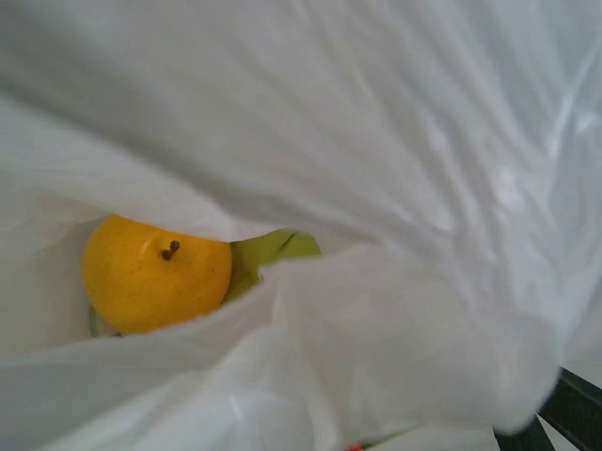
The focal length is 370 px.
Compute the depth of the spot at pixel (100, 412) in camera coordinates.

3 inches.

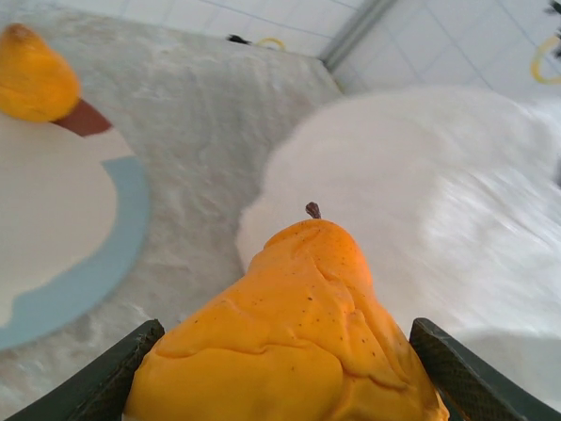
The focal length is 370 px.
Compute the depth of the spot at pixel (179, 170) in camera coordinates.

15 inches.

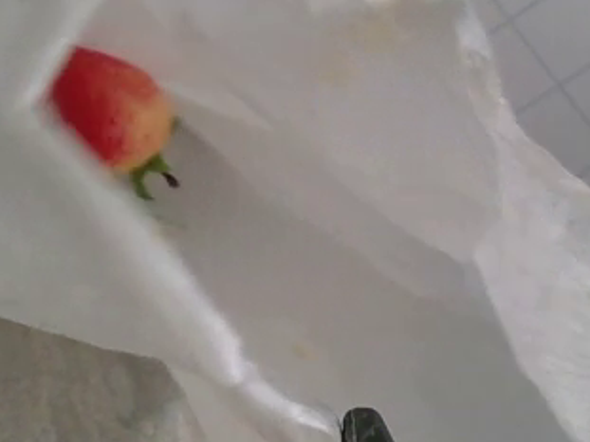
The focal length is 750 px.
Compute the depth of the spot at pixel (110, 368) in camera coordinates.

12 inches.

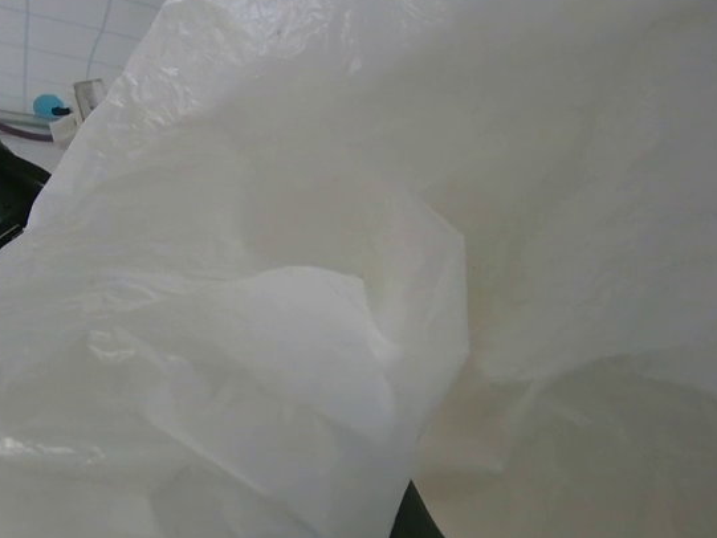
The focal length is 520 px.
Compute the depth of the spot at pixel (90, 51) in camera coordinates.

26 inches.

